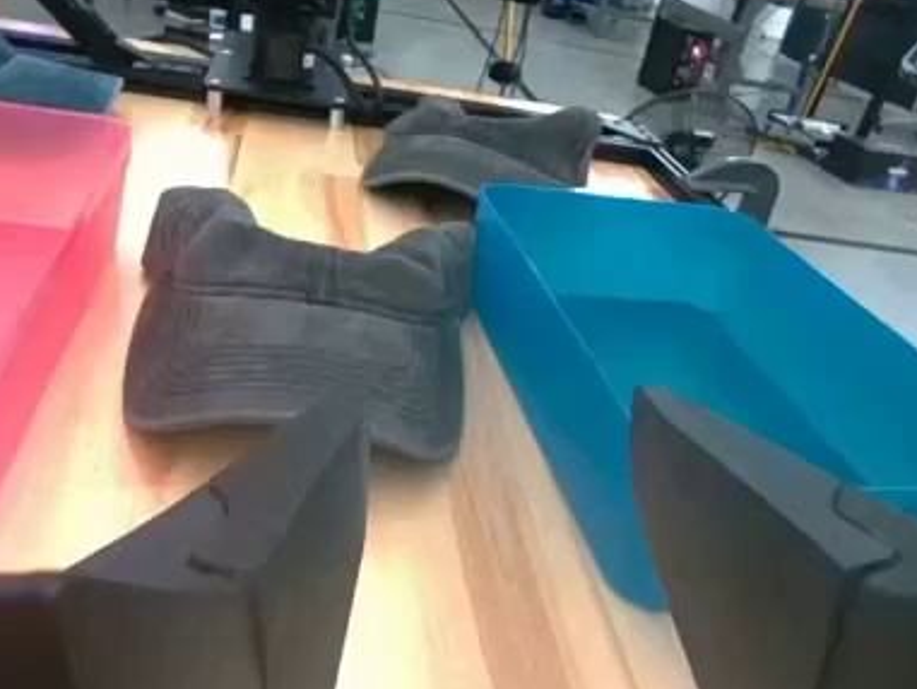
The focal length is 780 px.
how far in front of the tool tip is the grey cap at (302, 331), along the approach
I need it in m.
Approximately 0.20 metres

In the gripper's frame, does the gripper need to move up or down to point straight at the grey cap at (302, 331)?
Down

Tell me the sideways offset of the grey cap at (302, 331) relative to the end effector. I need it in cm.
7 centimetres left

